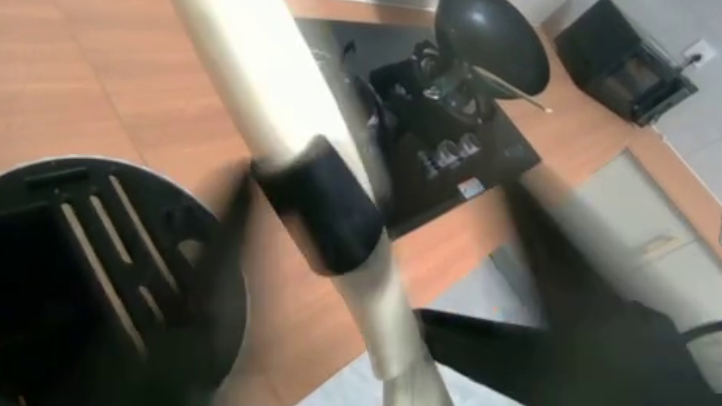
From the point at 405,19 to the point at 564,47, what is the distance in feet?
2.218

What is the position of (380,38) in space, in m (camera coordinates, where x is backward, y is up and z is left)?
(-0.918, 0.303, -0.035)

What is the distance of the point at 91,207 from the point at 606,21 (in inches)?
60.69

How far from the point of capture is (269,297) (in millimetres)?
494

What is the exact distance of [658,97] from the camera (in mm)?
1462

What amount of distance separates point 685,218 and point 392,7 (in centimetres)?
97.7

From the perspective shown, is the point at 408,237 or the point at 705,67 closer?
the point at 408,237

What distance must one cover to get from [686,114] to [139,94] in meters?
1.659

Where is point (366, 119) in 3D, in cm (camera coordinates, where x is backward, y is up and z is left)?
(-74.8, 12.5, -0.8)

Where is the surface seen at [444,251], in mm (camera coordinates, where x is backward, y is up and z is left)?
(-715, -68, -117)

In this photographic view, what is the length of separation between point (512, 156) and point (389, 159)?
0.318 metres

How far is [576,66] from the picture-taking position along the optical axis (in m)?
1.444

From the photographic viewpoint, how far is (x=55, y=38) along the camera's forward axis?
48.3 centimetres

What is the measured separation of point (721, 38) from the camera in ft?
4.932

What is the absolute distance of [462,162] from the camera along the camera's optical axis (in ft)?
2.803

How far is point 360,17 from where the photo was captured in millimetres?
924

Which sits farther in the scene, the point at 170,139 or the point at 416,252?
the point at 416,252

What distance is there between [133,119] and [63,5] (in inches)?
5.93

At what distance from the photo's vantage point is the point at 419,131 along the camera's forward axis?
0.816m

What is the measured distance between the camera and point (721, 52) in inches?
59.57

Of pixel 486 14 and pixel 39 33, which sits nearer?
pixel 39 33

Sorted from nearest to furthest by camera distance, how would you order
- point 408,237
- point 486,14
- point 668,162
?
point 408,237 → point 486,14 → point 668,162

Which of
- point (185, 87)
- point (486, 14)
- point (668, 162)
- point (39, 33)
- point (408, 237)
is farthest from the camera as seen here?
point (668, 162)
